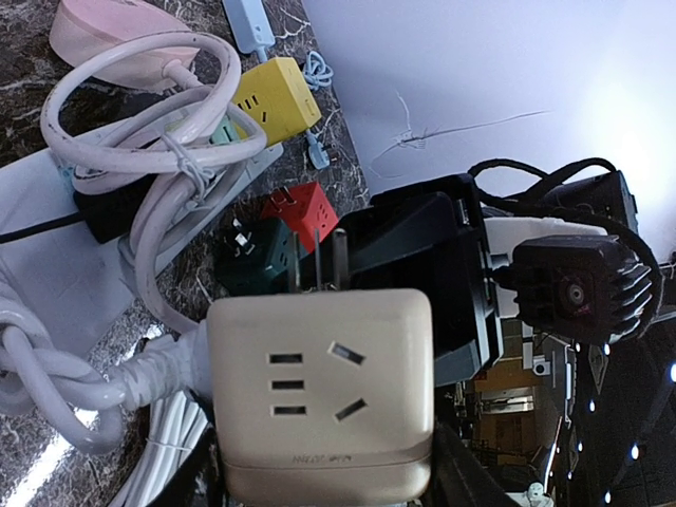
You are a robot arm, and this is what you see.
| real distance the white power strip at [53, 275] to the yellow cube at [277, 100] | 20.9 cm |
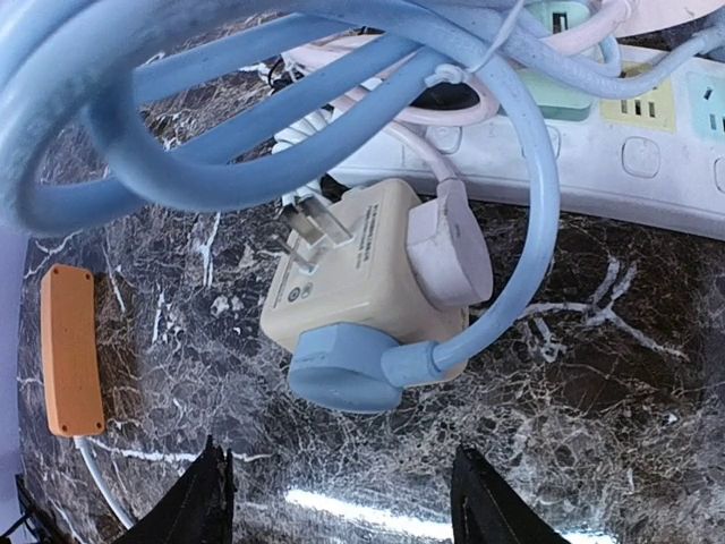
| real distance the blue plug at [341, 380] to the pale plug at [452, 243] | 5.0 cm |
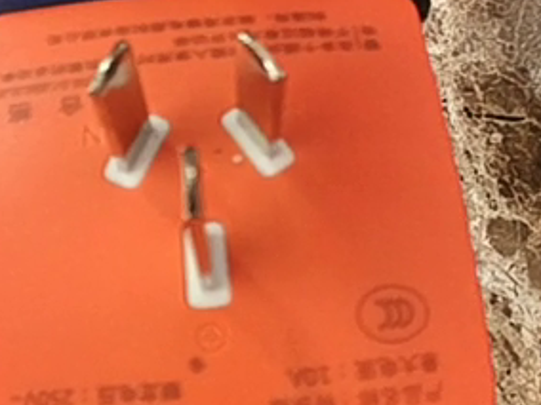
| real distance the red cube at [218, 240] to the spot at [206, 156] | 1.0 cm |
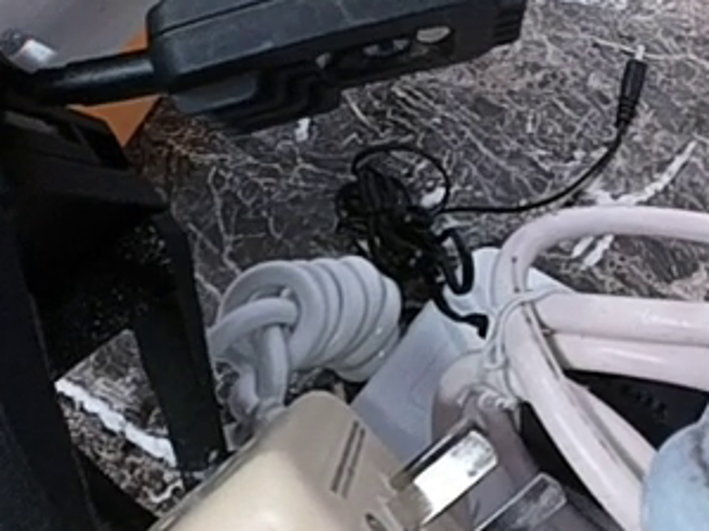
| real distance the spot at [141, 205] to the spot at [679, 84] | 22.8 cm |
